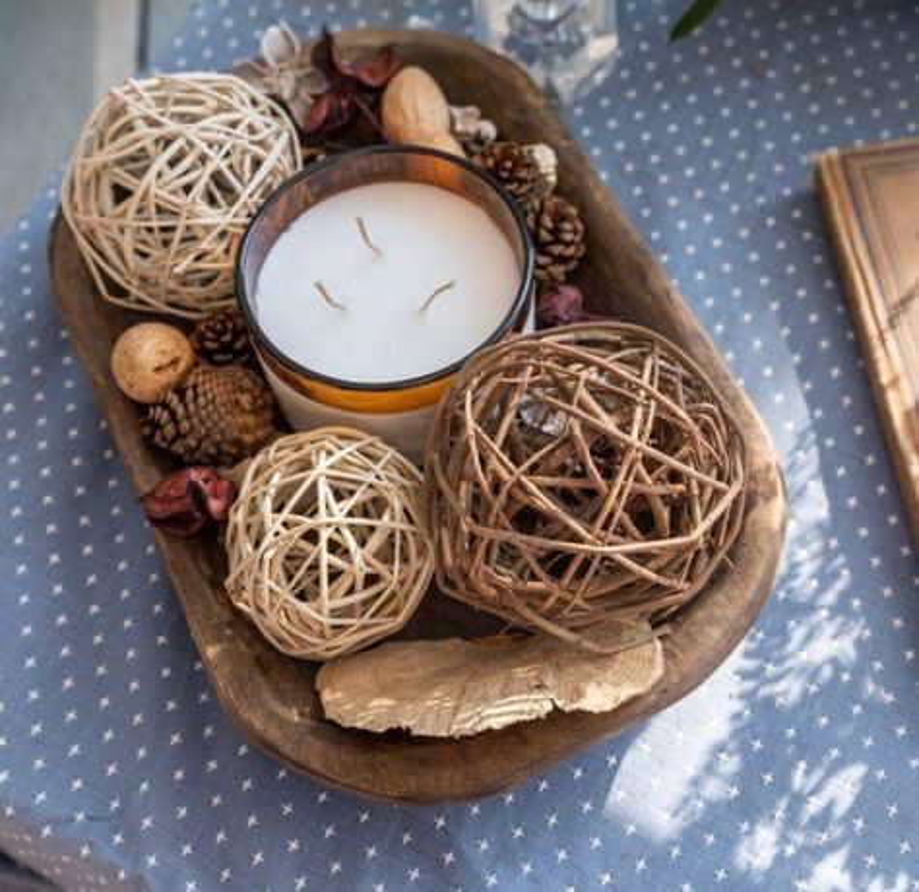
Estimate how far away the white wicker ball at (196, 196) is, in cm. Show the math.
Endpoints: (184, 71), (184, 319)
True span: about 11.4 cm
Span in the image = 319 - 71 = 248 px
Focal length: about 1280 px
Distance from the camera = focal length * true span / span in the image = 1280 * 11.4 / 248 = 58.8 cm
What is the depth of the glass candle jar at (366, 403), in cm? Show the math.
Endpoints: (417, 146), (417, 463)
True span: about 14.2 cm
Span in the image = 463 - 146 = 317 px
Distance from the camera = focal length * true span / span in the image = 1280 * 14.2 / 317 = 57.3 cm
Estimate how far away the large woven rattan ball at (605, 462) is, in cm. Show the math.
Endpoints: (428, 480), (745, 480)
True span: about 11.8 cm
Span in the image = 745 - 428 = 317 px
Distance from the camera = focal length * true span / span in the image = 1280 * 11.8 / 317 = 47.6 cm
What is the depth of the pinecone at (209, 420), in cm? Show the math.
Endpoints: (144, 415), (276, 415)
True span: about 6.0 cm
Span in the image = 276 - 144 = 132 px
Distance from the camera = focal length * true span / span in the image = 1280 * 6.0 / 132 = 58.2 cm
